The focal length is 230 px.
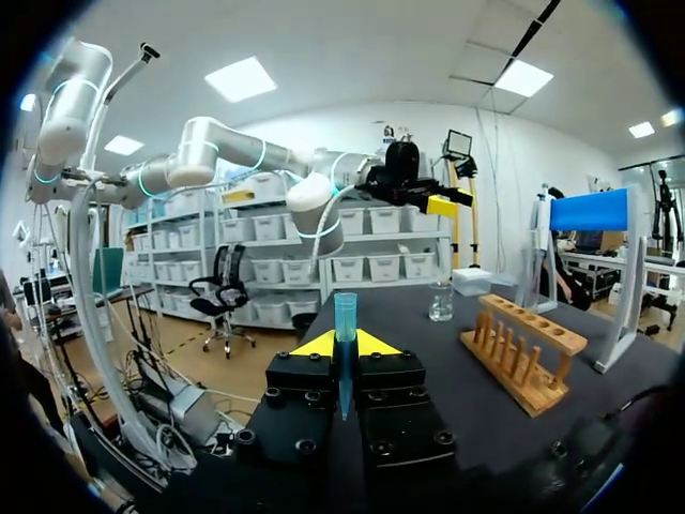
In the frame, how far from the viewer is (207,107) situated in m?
1.974

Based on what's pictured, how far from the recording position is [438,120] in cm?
232.0

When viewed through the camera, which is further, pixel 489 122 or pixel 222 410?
pixel 489 122

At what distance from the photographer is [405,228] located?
2082 mm

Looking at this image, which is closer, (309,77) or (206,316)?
(309,77)

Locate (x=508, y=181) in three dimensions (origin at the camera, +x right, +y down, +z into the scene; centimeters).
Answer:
(208.3, -88.5, 226.5)

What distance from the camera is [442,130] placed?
2324mm

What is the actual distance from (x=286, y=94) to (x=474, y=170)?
2.204m

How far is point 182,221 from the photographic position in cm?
260.5

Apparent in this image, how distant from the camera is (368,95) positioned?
224.5 cm

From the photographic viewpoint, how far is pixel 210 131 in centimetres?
45.0

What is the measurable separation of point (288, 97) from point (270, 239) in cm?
170.3

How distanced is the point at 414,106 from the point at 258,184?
209.7 cm

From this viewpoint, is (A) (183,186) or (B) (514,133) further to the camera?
(B) (514,133)

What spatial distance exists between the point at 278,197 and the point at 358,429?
209.8 centimetres

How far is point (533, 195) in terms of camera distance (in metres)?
2.232

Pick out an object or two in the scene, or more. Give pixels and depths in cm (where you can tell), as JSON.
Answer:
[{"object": "beaker", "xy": [439, 303]}, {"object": "rack", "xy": [524, 359], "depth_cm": 22.9}]

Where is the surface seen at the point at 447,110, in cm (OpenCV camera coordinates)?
(129.7, -179.3, 229.4)
